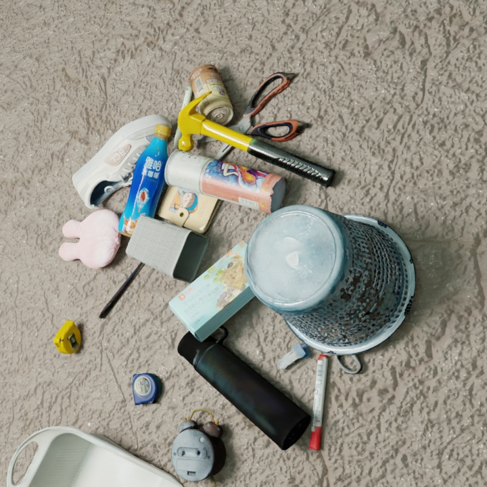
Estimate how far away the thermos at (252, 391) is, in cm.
101.2
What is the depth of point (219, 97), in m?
1.13
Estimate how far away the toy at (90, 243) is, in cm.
125.8
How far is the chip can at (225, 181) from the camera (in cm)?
109.8
